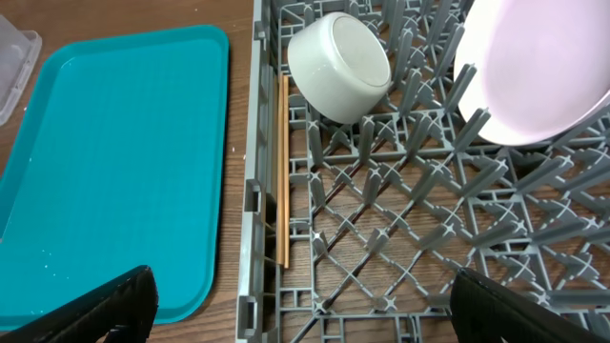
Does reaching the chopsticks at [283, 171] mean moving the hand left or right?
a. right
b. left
b
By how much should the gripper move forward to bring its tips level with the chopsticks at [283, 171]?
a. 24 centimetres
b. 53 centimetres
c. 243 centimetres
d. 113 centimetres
a
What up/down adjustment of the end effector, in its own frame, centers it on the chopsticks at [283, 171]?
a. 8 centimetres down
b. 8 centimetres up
a
